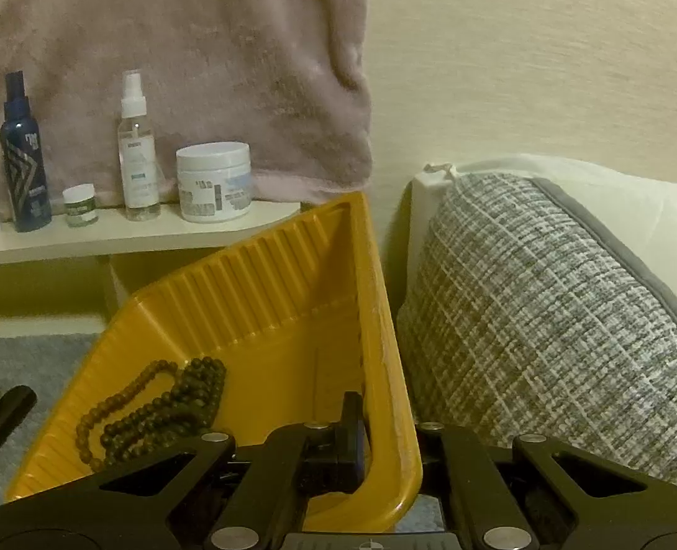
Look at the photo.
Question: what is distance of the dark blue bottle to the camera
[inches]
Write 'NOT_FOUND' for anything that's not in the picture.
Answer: It's 13.7 inches away.

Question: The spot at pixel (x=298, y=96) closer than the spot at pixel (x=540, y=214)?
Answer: No.

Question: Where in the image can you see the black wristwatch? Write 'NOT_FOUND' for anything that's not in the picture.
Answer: NOT_FOUND

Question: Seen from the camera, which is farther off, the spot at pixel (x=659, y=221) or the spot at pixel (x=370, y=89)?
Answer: The spot at pixel (x=370, y=89) is deeper.

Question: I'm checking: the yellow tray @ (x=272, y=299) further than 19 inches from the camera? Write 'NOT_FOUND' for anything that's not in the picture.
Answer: No.

